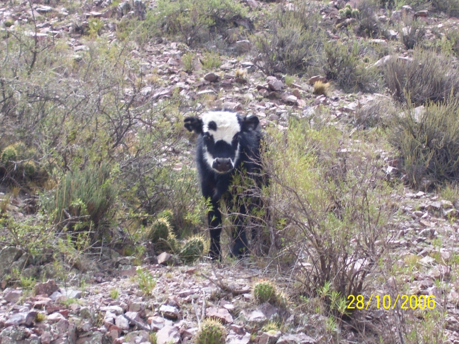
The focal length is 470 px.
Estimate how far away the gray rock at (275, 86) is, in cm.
1162.5
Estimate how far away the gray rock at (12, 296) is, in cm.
373.6
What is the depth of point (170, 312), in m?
3.91
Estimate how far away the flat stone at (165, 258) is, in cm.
530.1
